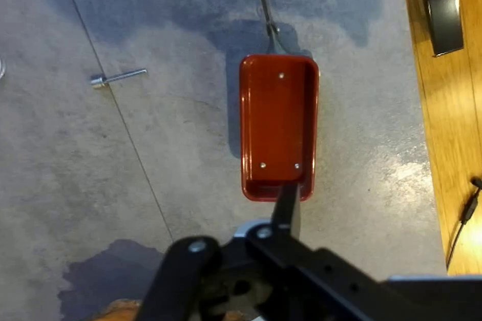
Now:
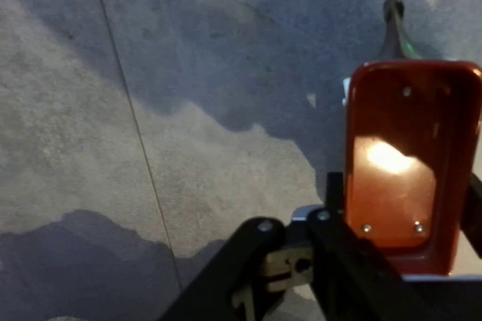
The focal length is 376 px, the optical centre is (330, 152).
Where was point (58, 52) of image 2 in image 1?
[98, 146]
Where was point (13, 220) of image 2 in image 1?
[77, 253]
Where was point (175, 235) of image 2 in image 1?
hidden
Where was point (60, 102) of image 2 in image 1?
[101, 174]
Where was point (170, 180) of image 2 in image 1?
[172, 211]
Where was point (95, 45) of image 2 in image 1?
[119, 138]
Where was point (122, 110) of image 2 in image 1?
[138, 173]
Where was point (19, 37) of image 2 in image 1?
[75, 141]
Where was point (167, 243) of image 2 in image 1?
hidden
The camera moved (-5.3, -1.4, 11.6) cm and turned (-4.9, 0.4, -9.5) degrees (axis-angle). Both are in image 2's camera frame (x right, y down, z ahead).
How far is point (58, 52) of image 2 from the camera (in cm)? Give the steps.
Match in image 1: (98, 146)
Lens distortion: small
With the camera's turn undone = (98, 146) rotated by (4.9, -0.4, 9.5) degrees = (99, 75)
Shift in x = 99 − 58 = 41 px
Pixels from centre = 99 − 330 = -231 px
Depth = (focal length × move right − pixels from centre × move ahead) ÷ shift = (376 × (-5.3) − (-231) × 11.6) ÷ 41 = (-1992.8 − (-2679.6)) ÷ 41 = 686.8 ÷ 41 = 16.8 cm
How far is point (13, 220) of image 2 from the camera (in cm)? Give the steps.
Match in image 1: (77, 253)
Lens distortion: small
With the camera's turn undone = (77, 253) rotated by (4.9, -0.4, 9.5) degrees = (66, 177)
Shift in x = 66 − 13 = 53 px
Pixels from centre = 66 − 330 = -264 px
Depth = (focal length × move right − pixels from centre × move ahead) ÷ shift = (376 × (-5.3) − (-264) × 11.6) ÷ 53 = (-1992.8 − (-3062.4)) ÷ 53 = 1069.6 ÷ 53 = 20.2 cm
